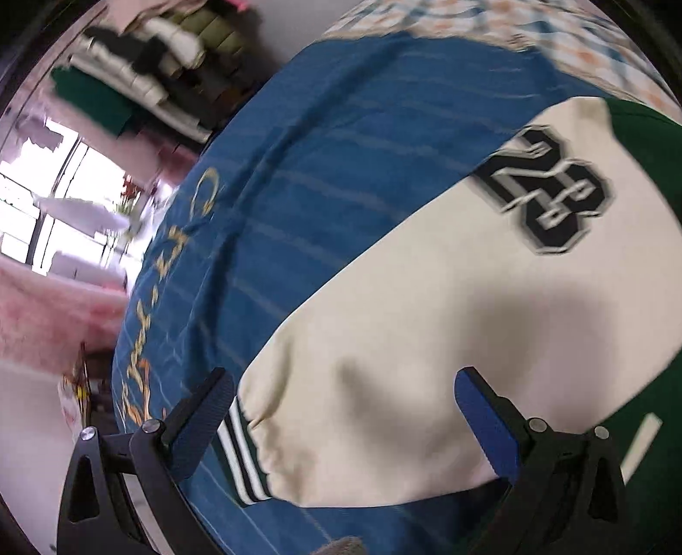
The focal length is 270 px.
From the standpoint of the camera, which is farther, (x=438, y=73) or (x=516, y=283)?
(x=438, y=73)

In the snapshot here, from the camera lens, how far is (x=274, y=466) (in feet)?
0.491

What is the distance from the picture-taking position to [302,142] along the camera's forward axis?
0.259m

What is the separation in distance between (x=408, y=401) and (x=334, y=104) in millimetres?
302

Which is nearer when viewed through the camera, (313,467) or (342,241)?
(313,467)

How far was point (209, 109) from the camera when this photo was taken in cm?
84.0

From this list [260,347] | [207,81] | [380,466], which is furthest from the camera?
[207,81]

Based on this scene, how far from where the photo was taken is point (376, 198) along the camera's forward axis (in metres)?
0.203

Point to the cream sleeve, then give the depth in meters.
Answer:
[429,334], 0.149 meters

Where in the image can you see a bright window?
(99, 177)

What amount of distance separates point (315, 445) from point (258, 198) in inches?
9.11

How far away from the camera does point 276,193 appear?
0.817 feet

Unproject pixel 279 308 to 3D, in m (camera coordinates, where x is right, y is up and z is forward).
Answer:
(-0.049, -0.025, 0.206)

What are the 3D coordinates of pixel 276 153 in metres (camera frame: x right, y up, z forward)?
(-0.072, 0.138, 0.267)

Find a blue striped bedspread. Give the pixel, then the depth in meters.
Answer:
(342, 170), 0.225 meters

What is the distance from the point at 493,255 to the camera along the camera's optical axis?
147 millimetres

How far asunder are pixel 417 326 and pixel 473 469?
95 millimetres

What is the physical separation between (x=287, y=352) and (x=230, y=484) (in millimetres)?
141

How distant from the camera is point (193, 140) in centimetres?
92.9

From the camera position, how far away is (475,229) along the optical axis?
15.8 cm
